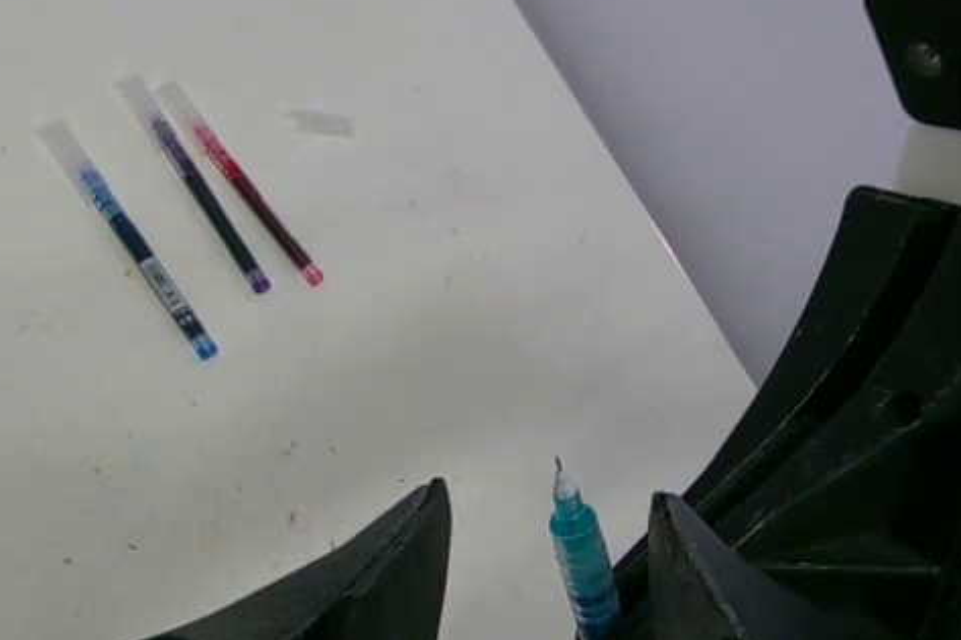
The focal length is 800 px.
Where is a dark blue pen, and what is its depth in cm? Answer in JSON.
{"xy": [133, 90], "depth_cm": 45.1}
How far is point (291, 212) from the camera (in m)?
0.49
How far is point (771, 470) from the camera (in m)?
0.17
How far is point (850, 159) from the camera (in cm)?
74.1
